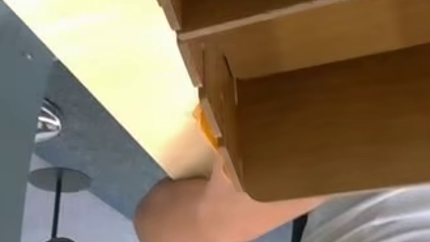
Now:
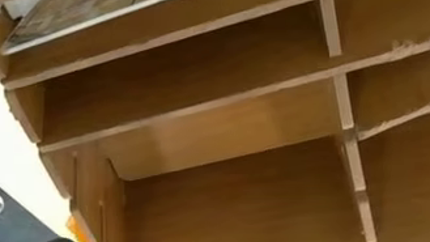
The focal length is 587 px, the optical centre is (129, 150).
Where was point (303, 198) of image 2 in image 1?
[423, 98]
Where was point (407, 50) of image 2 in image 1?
out of view
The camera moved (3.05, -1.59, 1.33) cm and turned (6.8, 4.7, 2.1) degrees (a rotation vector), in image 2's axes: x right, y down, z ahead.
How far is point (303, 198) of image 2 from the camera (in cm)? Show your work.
Same point in image 1: (423, 98)
Lens distortion: small
Corrected for the turn = (423, 98) rotated by (-6.8, -4.7, -2.1) degrees = (363, 159)
Parallax in x = 363 − 303 = 60 px
Pixels from centre = 363 − 129 = 234 px
Depth = (focal length × move right − pixels from centre × move ahead) / parallax = (587 × 3.05 − 234 × 1.33) / 60 = (1790.35 − 311.22) / 60 = 1479.13 / 60 = 24.7 cm
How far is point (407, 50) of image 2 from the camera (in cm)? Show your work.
Same point in image 1: out of view, so can't triangulate
Depth by eye ≈ 17.3 cm
